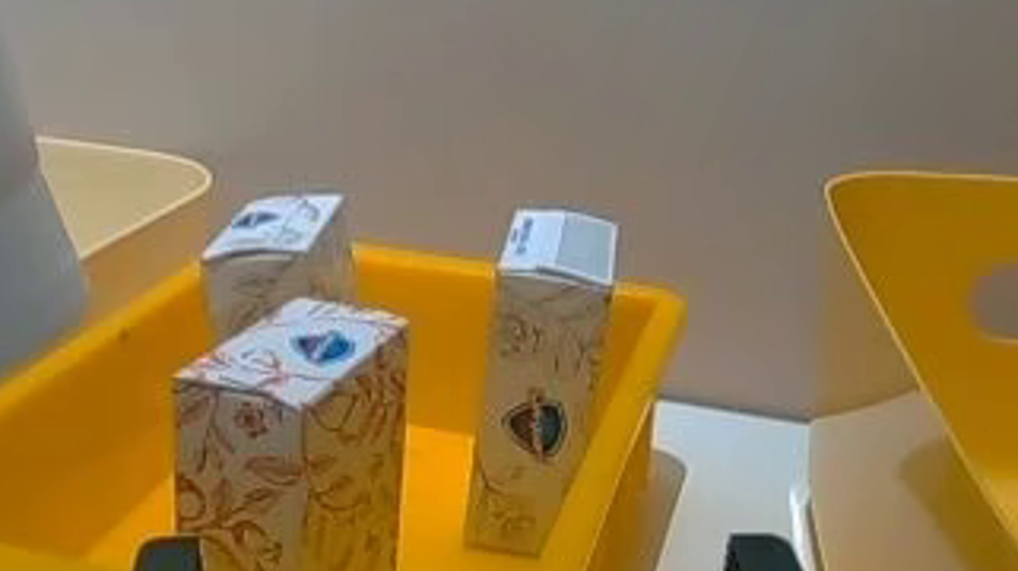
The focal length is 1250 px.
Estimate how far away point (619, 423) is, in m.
0.351
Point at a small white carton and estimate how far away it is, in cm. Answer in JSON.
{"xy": [556, 271], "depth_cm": 37.1}
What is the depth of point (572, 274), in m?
0.370
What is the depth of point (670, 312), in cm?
42.9
